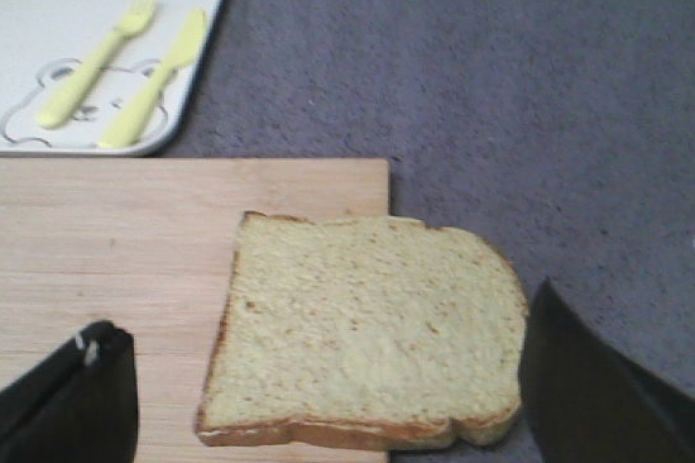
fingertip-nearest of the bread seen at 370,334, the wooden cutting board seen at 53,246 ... the bread
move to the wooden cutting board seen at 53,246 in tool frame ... 147 mm to the left / 79 mm down / 215 mm forward
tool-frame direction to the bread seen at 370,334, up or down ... down
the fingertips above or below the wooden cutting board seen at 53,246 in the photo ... below
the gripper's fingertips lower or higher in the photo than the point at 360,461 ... higher
